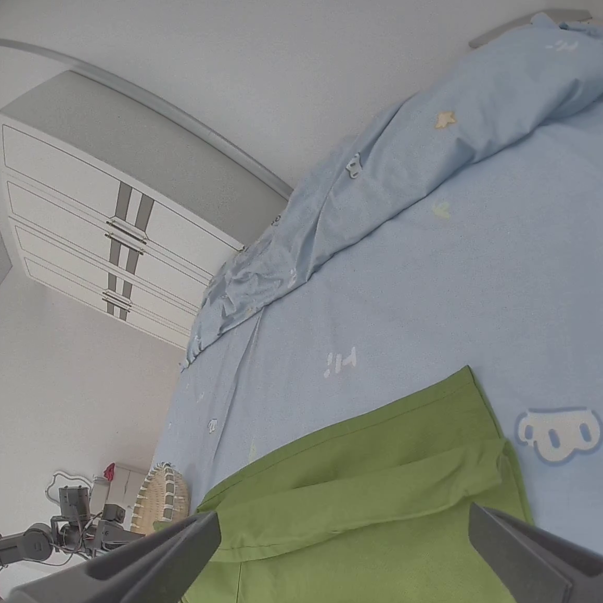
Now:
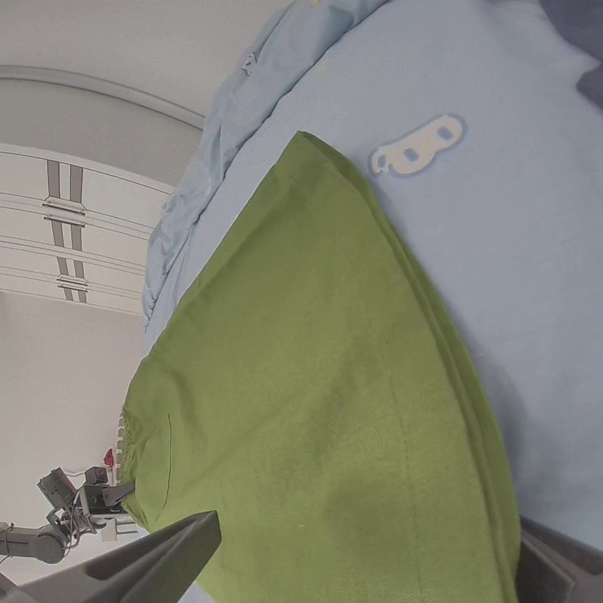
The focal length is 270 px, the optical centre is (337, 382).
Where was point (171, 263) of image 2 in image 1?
[229, 329]
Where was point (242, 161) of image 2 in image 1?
[336, 274]
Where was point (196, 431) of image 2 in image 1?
[284, 570]
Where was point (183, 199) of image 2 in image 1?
[259, 278]
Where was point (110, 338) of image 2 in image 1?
[141, 360]
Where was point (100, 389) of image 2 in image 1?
[119, 405]
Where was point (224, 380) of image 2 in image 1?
[334, 550]
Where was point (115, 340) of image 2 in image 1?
[145, 363]
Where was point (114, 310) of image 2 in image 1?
[151, 335]
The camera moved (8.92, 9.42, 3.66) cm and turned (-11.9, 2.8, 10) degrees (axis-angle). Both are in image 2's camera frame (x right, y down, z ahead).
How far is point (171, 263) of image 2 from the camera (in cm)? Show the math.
Match in image 1: (229, 329)
Lens distortion: too large to triangulate
Estimated depth ≈ 66.7 cm
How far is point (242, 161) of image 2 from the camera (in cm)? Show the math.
Match in image 1: (336, 274)
Lens distortion: too large to triangulate
Estimated depth ≈ 33.1 cm
